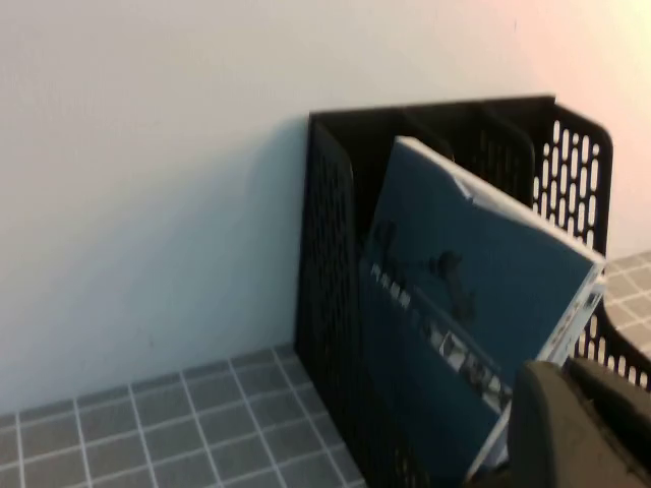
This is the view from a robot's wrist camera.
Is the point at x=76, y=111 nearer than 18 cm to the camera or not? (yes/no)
no
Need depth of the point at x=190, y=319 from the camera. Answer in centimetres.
~59.1 cm
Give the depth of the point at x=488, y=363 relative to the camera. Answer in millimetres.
~419 mm
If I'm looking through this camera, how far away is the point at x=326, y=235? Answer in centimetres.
~53.2 cm
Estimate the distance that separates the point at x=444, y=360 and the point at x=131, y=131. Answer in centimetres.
~29.7 cm
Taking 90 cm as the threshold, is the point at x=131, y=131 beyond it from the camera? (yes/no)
no
